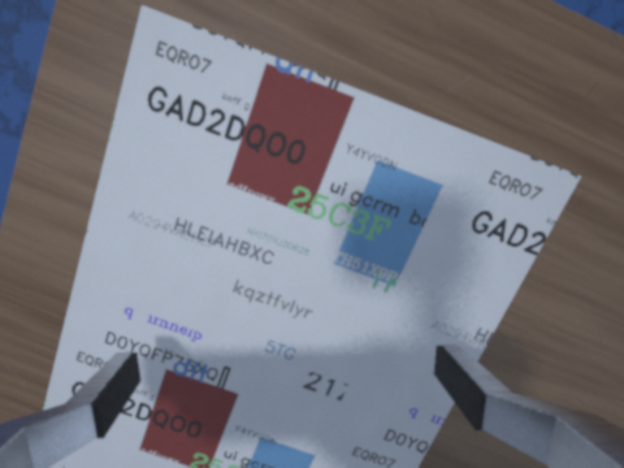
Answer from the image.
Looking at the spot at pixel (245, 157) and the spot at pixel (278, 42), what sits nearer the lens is the spot at pixel (245, 157).
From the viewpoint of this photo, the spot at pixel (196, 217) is 11.6 centimetres away.
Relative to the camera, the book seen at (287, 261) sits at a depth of 12.2 centimetres.
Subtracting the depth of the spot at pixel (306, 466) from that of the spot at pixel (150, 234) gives -2.6 centimetres.
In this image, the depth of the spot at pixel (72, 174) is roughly 14.0 centimetres.
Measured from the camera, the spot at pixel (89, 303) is 11.9 centimetres away.
